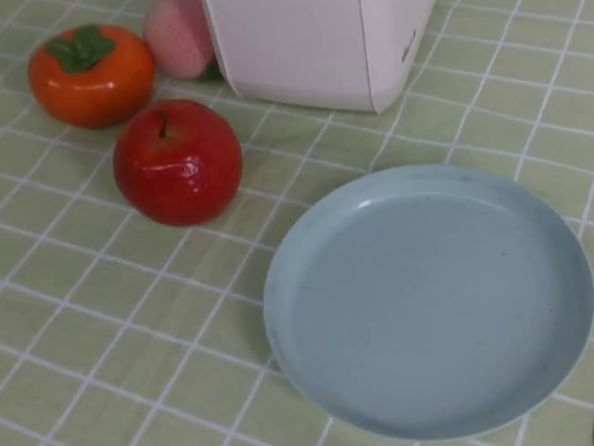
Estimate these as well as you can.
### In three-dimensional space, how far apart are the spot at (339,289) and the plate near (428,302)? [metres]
It comes to 0.055 m.

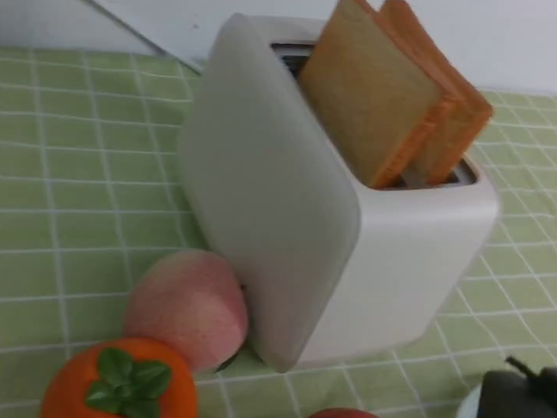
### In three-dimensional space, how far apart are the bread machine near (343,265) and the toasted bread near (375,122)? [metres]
It comes to 0.086 m.

